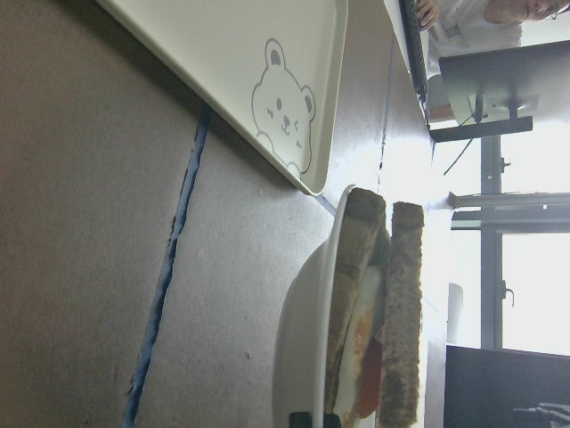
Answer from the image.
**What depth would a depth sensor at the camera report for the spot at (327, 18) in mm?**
481 mm

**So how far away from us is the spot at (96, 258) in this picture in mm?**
212 mm

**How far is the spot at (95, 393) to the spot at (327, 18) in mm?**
444 mm

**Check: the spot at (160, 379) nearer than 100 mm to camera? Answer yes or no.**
no

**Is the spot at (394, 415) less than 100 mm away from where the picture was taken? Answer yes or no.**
no

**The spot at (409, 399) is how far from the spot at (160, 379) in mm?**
155 mm

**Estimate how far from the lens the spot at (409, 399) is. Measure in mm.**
159 mm

